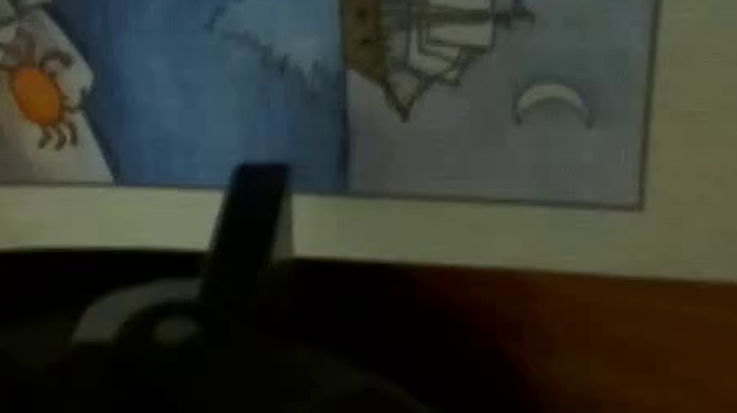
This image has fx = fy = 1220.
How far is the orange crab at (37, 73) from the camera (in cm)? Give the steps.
Physical span ≈ 1.8 cm
Opposite edges: (14, 37), (78, 138)
Span in pixels = √((78 − 14)² + (138 − 37)²) = 120 px
Distance from the camera = focal length × physical span / span in pixels = 1220 × 1.8 / 120 = 18.3 cm
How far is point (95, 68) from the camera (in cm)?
18.6
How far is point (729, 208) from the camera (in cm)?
18.2
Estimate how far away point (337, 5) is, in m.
0.174
